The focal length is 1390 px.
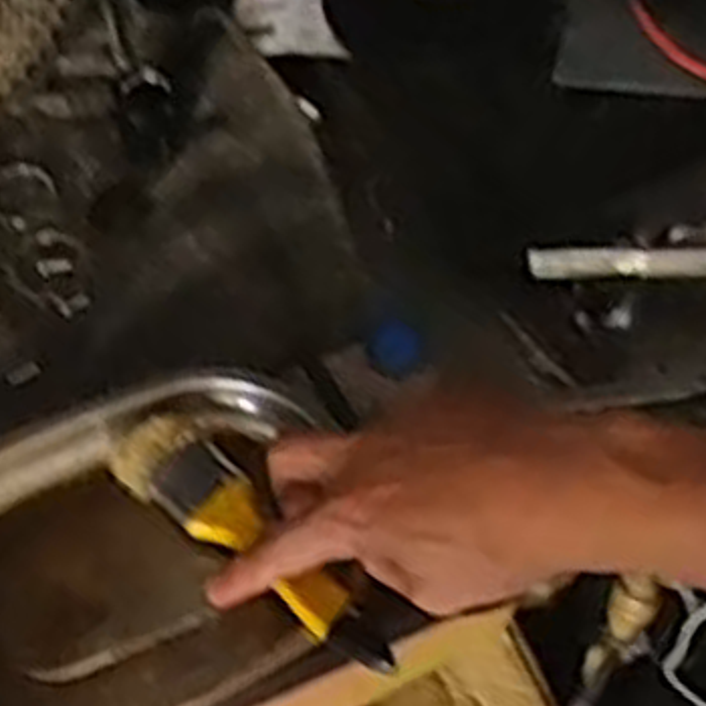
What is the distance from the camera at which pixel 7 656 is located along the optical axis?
616mm

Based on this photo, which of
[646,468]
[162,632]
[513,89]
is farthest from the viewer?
[513,89]

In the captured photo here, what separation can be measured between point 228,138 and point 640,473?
34.8 centimetres

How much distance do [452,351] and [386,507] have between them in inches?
7.16

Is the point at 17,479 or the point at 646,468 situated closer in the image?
the point at 646,468

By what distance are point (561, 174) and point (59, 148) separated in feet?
0.911

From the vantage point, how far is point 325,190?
0.748 metres

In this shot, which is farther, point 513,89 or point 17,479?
point 513,89

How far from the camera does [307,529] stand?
1.822 feet

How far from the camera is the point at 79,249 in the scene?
739mm

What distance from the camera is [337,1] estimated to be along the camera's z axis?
762 mm

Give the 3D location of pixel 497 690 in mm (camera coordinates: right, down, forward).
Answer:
(103, 244, 1022)

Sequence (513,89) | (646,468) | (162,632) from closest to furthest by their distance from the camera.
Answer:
(646,468) → (162,632) → (513,89)

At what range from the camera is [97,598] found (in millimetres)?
636

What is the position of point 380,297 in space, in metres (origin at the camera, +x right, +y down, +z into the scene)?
(0.014, -0.029, 0.719)

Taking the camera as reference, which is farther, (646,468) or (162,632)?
(162,632)

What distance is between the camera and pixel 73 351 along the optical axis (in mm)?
697

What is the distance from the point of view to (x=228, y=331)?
2.318 feet

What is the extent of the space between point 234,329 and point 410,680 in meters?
0.423

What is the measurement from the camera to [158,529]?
64.4cm

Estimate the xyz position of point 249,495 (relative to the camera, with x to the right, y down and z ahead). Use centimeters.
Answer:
(-4.7, 6.4, 62.8)

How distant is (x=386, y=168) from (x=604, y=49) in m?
0.125

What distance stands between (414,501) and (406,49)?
30.0cm
